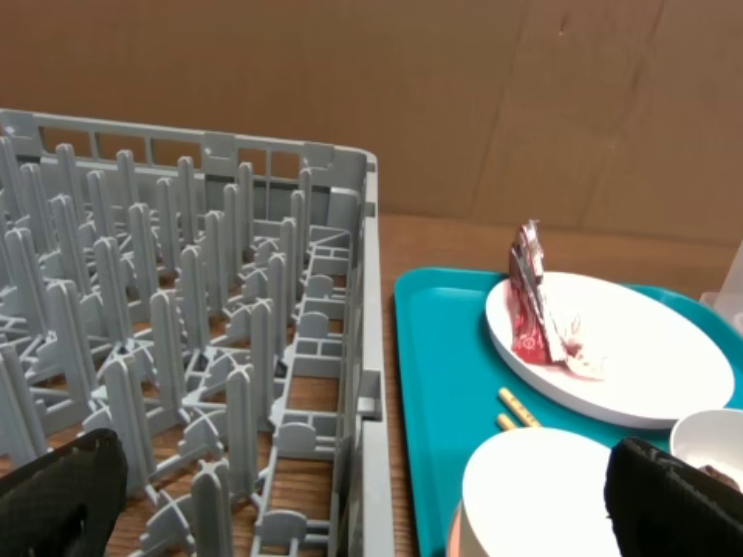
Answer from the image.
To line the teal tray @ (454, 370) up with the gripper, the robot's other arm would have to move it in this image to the left.
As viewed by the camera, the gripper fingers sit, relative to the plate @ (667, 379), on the left.
